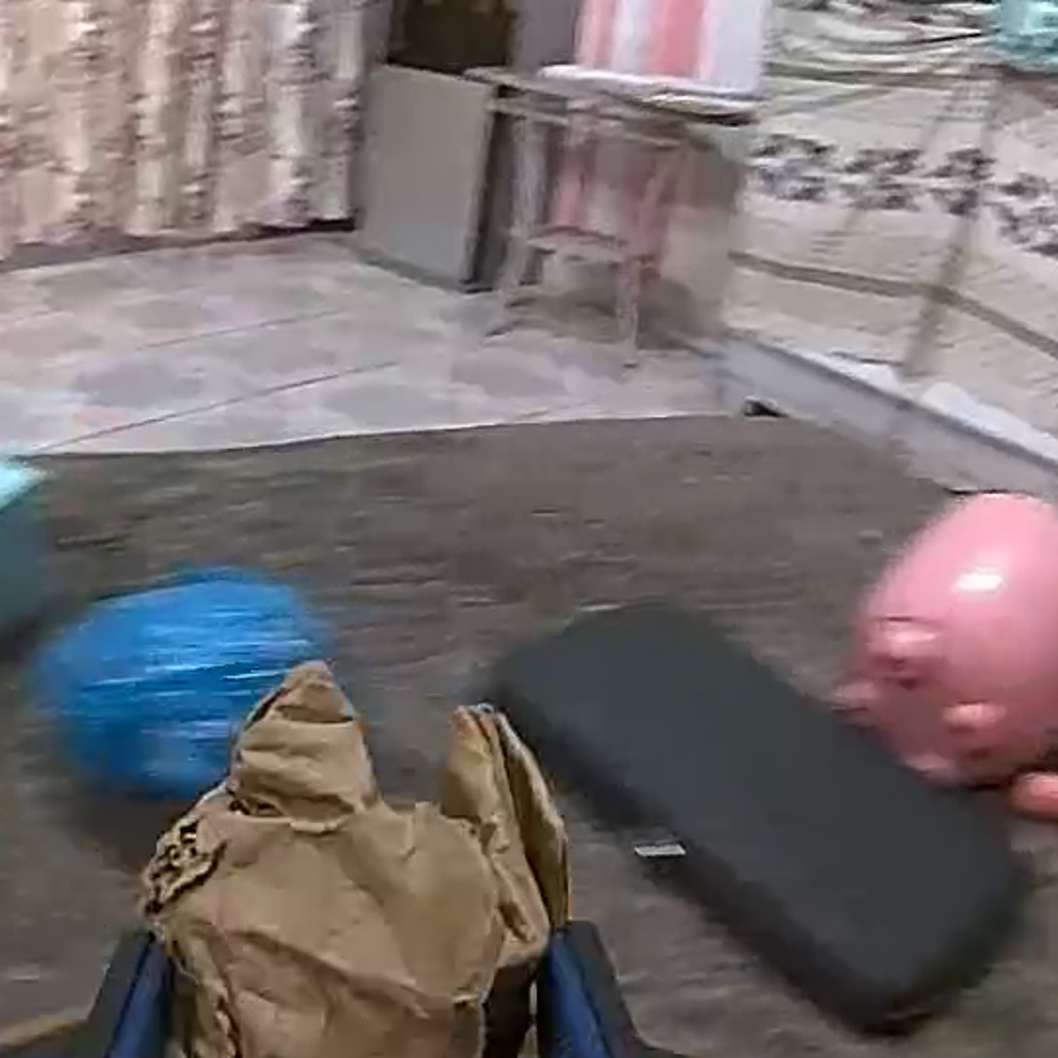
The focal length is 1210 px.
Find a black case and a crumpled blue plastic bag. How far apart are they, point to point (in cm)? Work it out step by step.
Black case: at (767, 823), depth ≈ 28.9 cm
Crumpled blue plastic bag: at (183, 676), depth ≈ 27.1 cm
Gap across the image ≈ 14.6 cm
Depth gap = 28.9 − 27.1 = 1.8 cm
Distance = √(gap across the image² + depth gap²) = √(14.6² + 1.8²) = 14.7 cm
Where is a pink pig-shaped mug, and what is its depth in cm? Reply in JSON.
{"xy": [1002, 657], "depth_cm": 30.6}
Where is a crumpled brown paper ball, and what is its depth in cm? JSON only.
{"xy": [355, 931], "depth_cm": 11.1}
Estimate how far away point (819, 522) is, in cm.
44.7
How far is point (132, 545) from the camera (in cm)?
37.8
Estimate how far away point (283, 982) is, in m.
0.108
